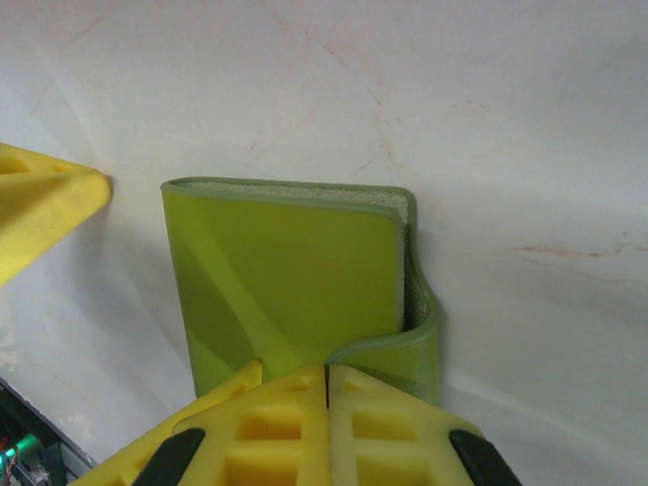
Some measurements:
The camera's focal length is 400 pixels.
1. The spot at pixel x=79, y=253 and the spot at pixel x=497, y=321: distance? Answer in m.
Approx. 0.185 metres.
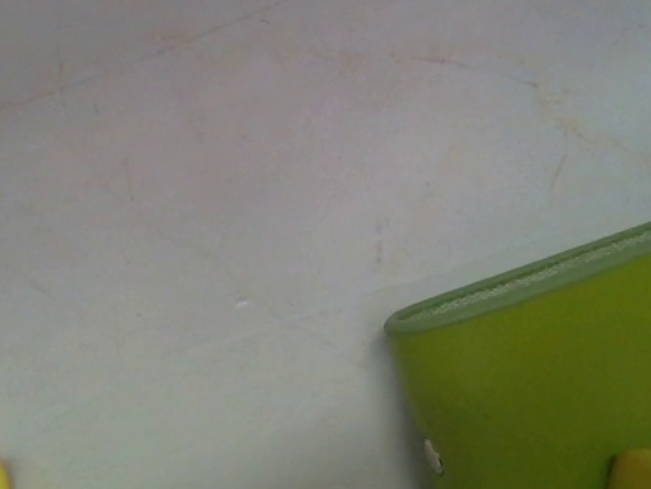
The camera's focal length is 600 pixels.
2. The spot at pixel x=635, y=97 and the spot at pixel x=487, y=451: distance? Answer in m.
Approx. 0.067 metres.
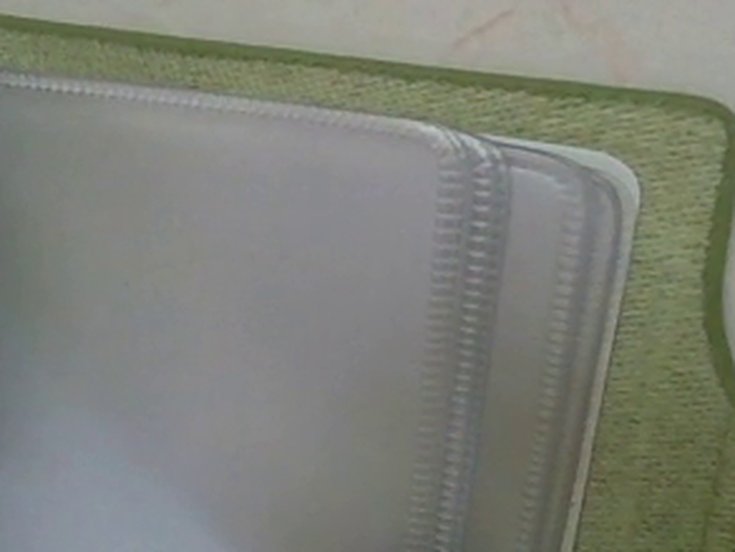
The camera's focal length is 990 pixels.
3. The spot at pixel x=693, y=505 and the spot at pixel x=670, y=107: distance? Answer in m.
Approx. 0.034 metres.
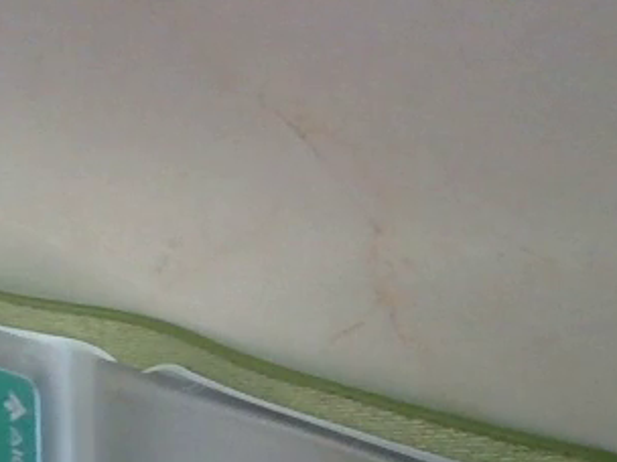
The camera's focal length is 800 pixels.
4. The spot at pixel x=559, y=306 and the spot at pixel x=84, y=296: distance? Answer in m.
Approx. 0.083 metres.
